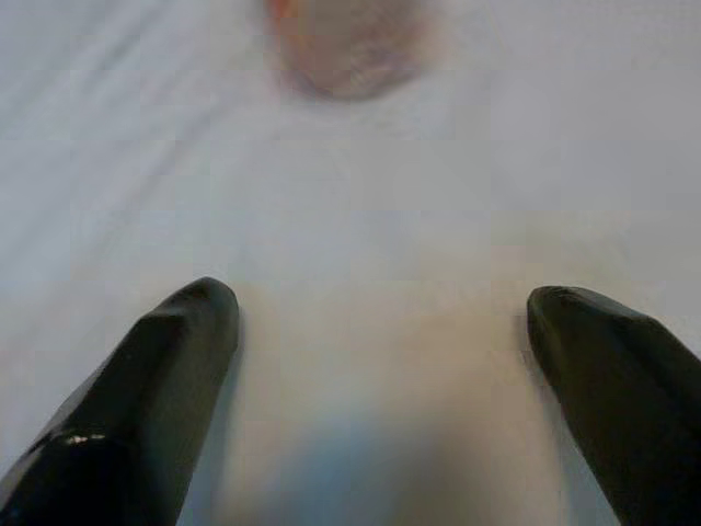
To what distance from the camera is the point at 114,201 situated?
135 millimetres

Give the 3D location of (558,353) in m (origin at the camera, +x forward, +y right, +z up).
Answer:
(0.087, 0.040, -0.019)

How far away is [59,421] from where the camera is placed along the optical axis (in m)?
0.061

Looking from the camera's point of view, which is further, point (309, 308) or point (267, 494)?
point (309, 308)

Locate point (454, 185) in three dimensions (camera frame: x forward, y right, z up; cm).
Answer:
(12.3, 2.8, 2.0)

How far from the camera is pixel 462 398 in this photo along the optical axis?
0.099 m

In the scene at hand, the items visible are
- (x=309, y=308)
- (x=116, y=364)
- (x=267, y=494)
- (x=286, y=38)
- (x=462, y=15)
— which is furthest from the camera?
(x=462, y=15)

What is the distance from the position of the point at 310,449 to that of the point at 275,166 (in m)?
0.081

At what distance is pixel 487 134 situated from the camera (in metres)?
0.130

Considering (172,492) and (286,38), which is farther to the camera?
(286,38)

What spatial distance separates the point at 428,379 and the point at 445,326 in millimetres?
14

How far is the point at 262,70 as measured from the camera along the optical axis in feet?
0.492

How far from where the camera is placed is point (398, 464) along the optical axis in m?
0.094

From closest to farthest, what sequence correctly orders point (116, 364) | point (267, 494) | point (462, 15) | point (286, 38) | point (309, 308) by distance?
point (116, 364)
point (267, 494)
point (309, 308)
point (286, 38)
point (462, 15)

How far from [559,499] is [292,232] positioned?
87 mm

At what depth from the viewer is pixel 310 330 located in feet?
0.359

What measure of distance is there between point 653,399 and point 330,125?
0.108 meters

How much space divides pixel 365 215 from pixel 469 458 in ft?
0.213

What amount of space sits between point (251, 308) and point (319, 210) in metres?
0.033

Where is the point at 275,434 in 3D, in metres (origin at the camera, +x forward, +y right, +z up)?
(0.097, -0.017, -0.038)

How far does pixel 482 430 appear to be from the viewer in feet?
0.313

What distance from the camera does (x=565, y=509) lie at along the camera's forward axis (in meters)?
0.087

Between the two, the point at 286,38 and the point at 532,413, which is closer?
the point at 532,413
